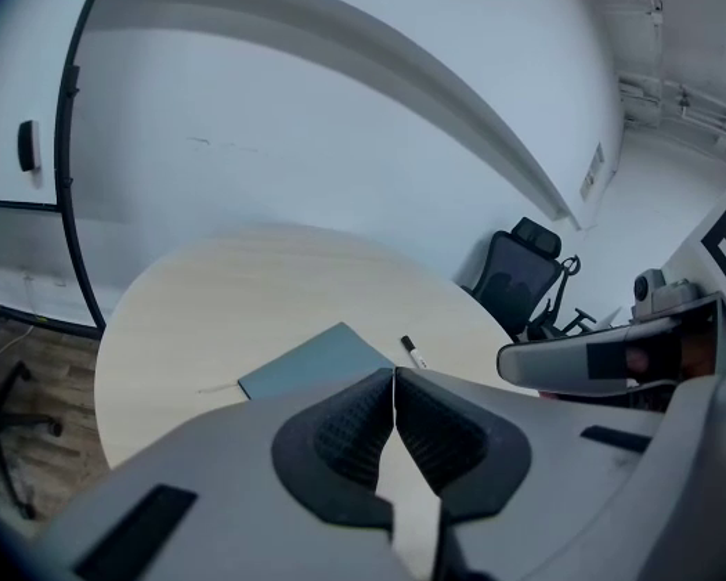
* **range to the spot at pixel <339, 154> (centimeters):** 73
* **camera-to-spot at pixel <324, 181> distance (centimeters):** 78
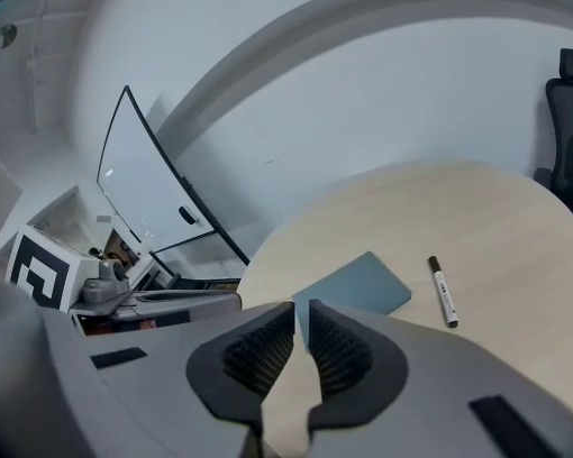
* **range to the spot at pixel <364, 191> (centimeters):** 67
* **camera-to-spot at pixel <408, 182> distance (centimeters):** 55
